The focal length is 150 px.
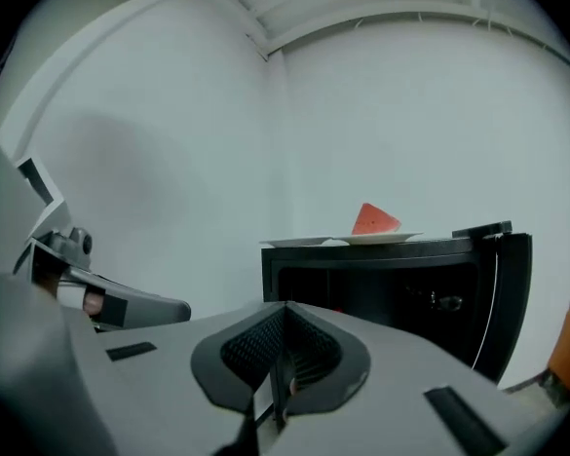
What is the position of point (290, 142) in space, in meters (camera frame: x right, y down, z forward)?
(0.031, -0.459, 0.729)

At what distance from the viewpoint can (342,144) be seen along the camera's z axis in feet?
1.957

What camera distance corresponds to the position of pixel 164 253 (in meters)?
0.357

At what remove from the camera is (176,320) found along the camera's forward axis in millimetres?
103

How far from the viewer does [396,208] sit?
0.480 m

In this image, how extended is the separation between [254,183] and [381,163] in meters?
0.580

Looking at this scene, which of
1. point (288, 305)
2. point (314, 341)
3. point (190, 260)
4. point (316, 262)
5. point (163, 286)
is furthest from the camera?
point (190, 260)

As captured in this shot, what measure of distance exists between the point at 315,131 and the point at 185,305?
0.830 metres

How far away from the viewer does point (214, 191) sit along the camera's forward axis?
0.524 metres

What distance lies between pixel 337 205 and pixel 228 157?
1.685ft

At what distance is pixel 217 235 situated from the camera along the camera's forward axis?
0.515 meters

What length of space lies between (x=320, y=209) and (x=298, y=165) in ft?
0.846

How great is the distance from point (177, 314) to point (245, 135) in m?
0.804

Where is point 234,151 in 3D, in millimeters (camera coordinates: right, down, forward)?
(-233, -352, 615)

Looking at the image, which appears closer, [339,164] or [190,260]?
[190,260]

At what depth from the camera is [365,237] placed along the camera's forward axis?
17.6 centimetres

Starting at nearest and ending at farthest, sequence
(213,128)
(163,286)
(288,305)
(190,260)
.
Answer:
(288,305) < (163,286) < (190,260) < (213,128)

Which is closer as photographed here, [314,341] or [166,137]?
[314,341]

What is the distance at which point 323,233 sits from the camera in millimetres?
613

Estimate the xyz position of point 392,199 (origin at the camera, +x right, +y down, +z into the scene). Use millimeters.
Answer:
(412, -112, 489)

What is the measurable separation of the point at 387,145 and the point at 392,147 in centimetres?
2.2

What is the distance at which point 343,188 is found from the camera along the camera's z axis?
58.6cm

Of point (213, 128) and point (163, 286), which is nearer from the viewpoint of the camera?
point (163, 286)
